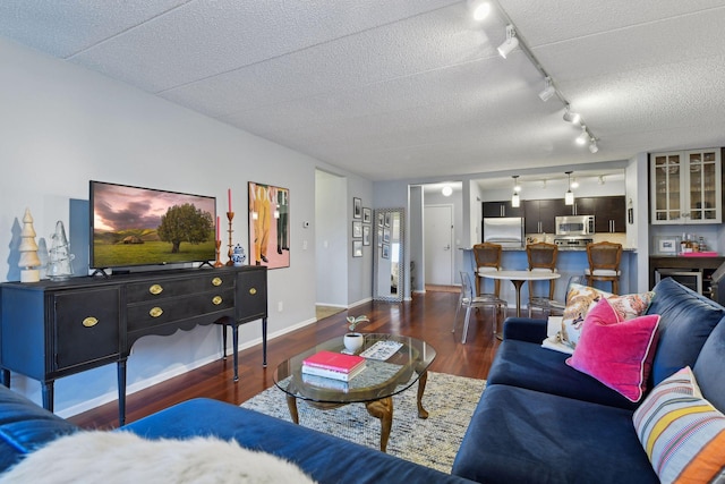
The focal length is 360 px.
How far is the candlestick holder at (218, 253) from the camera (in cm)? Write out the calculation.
Edge pixels: (218, 239), (218, 267)
Real size ≈ 25.7 cm
Size in the image = 267 − 239 = 28 px
Depth = focal length × real size ÷ size in the image = 360 × 25.7 ÷ 28 = 330.4 cm
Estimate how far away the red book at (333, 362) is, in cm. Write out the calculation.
Edge pixels: (307, 357), (360, 366)
Real size ≈ 29.5 cm
Size in the image = √((360 − 307)² + (366 − 357)²) = 54 px
Depth = focal length × real size ÷ size in the image = 360 × 29.5 ÷ 54 = 196.7 cm
